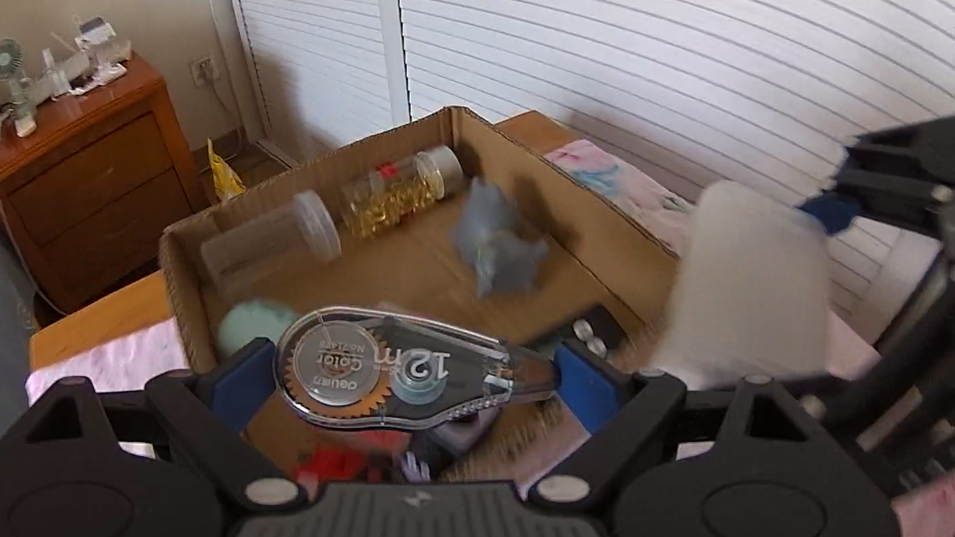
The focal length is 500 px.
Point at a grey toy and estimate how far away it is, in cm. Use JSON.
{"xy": [506, 263], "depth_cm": 28.4}
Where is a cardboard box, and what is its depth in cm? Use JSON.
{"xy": [606, 260], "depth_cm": 30.0}
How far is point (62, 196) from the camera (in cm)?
84.5
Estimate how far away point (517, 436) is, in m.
0.18
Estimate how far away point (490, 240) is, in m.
0.30
